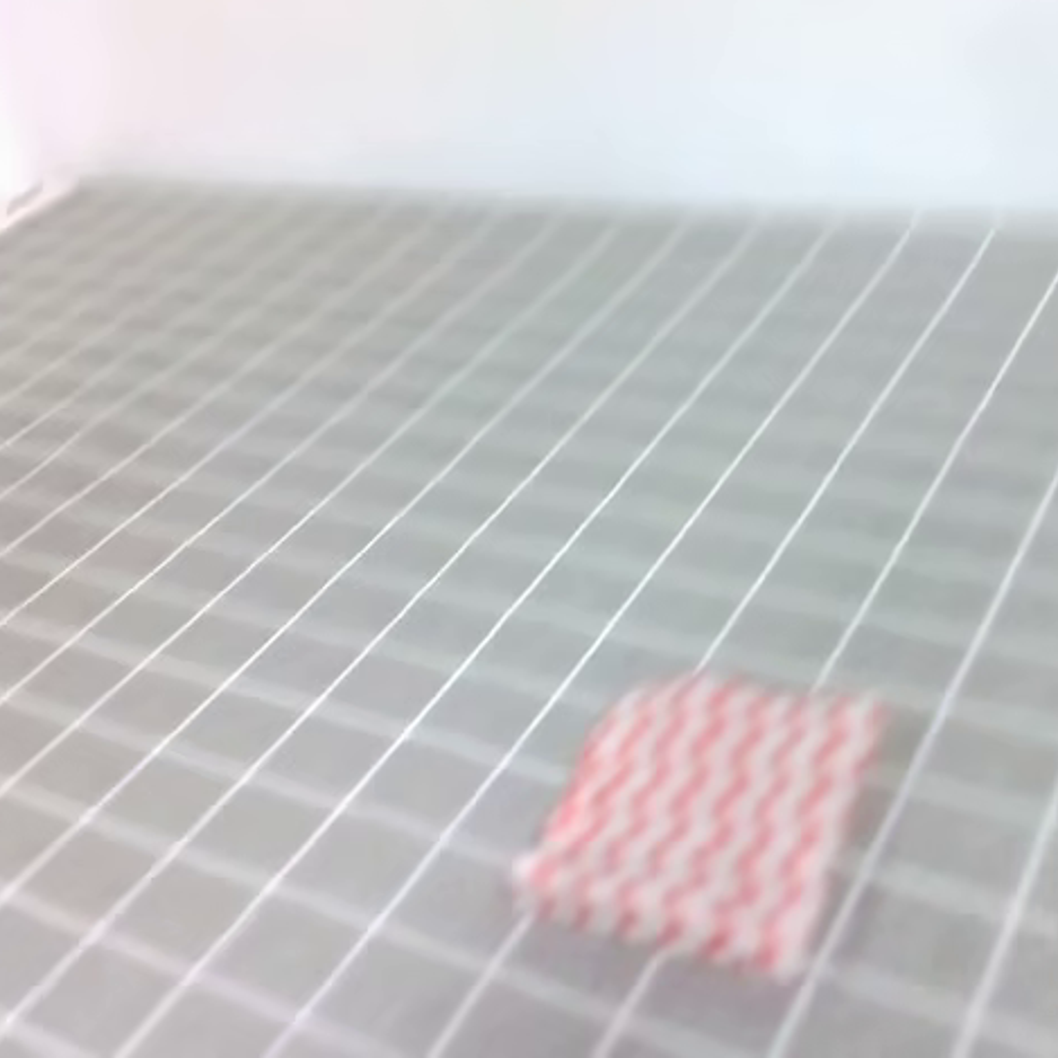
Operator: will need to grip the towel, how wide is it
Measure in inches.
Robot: 4.1
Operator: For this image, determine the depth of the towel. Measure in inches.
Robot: 18.7
